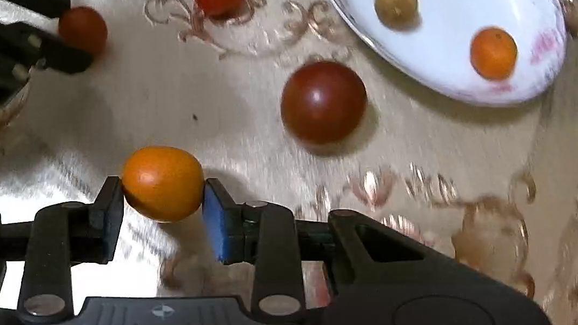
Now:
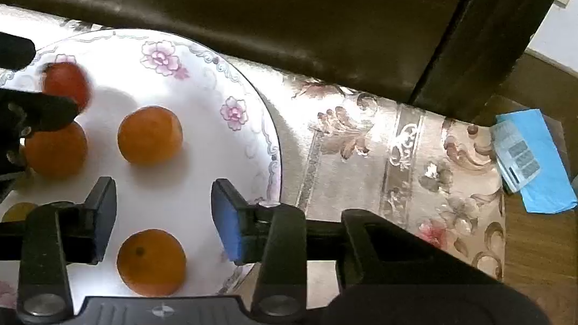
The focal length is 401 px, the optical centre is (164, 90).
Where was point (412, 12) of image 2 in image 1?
out of view
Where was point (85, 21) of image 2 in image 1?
out of view
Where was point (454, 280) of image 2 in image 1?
on the gripper
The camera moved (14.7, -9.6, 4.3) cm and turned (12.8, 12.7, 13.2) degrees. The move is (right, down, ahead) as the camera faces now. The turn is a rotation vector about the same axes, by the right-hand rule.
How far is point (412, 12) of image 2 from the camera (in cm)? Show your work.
Same point in image 1: out of view, so can't triangulate
Depth by eye ≈ 17.4 cm
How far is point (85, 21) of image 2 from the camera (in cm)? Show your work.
Same point in image 1: out of view, so can't triangulate
Depth by eye ≈ 29.6 cm
